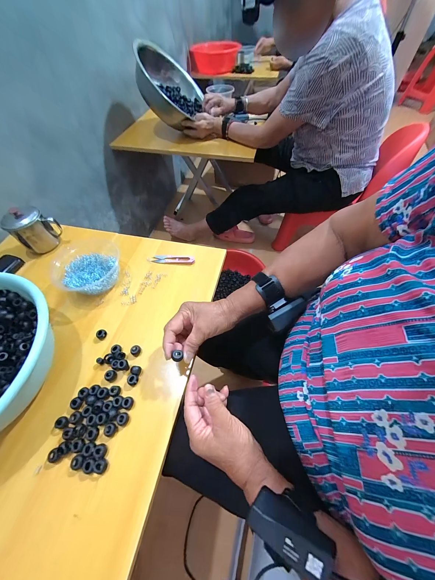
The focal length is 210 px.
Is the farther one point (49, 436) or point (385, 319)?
point (49, 436)

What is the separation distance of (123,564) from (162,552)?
1.503 ft

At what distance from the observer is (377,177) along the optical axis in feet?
2.558

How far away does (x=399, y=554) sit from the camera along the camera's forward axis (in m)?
0.139

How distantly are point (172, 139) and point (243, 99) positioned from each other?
337 millimetres

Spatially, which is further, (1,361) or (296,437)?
(1,361)

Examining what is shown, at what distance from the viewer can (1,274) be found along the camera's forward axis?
14.72 inches

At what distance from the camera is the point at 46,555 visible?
254mm

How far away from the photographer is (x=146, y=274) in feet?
1.572

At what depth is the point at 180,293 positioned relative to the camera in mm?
467

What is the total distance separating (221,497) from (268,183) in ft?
3.301

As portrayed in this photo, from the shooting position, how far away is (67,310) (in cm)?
44.4

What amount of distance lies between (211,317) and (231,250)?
2.505ft

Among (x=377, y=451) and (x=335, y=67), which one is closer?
(x=377, y=451)

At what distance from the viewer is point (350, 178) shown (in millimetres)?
776

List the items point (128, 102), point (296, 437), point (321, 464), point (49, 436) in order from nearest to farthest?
point (321, 464) < point (296, 437) < point (49, 436) < point (128, 102)

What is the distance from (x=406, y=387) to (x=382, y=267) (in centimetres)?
10.1

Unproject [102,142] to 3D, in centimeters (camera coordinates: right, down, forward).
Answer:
(-42.9, -54.9, 79.5)

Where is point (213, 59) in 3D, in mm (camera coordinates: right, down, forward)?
(-24, -1295, 1198)

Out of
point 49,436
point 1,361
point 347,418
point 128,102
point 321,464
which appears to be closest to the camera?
point 347,418

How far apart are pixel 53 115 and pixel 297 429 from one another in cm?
101.4

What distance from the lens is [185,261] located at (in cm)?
49.8

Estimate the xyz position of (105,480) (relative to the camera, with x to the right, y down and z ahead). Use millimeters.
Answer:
(-155, 263, 295)
